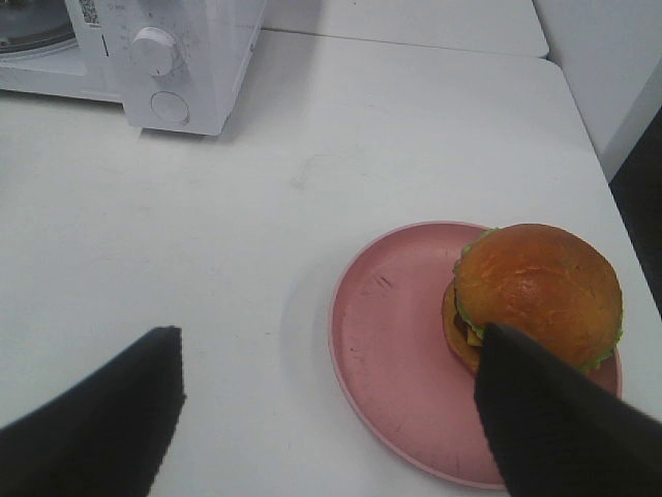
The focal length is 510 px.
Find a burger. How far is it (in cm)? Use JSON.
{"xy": [538, 290], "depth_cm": 32.4}
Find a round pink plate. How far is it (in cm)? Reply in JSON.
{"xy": [393, 351], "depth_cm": 39.0}
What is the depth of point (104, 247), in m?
0.441
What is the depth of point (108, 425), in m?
0.082
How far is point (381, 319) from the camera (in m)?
0.406
